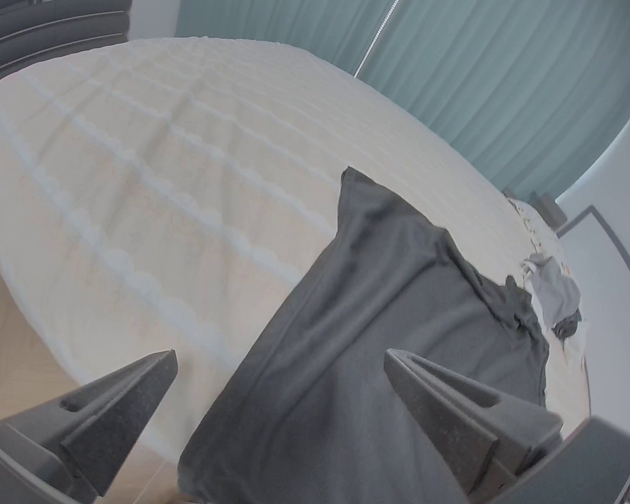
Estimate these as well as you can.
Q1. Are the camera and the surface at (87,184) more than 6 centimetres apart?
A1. Yes

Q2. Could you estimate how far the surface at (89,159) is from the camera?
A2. The surface at (89,159) has a depth from the camera of 13.6 centimetres.

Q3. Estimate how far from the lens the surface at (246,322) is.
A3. As far as I can tell, the surface at (246,322) is 14.7 centimetres from the camera.

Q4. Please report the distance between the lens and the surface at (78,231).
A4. Along the camera's viewing axis, the surface at (78,231) is 11.1 centimetres out.

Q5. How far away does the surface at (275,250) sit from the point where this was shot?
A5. The camera depth at the surface at (275,250) is 18.8 centimetres.

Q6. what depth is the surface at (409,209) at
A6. The camera depth at the surface at (409,209) is 31.5 centimetres.

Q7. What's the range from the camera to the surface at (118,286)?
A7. The surface at (118,286) appears at a camera distance of 11.4 centimetres.

